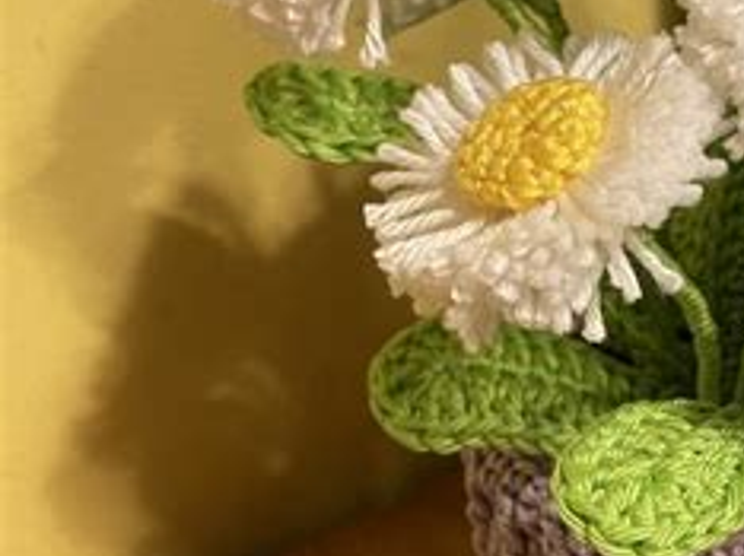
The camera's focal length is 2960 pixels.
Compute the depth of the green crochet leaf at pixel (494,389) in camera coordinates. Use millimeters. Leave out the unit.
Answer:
409
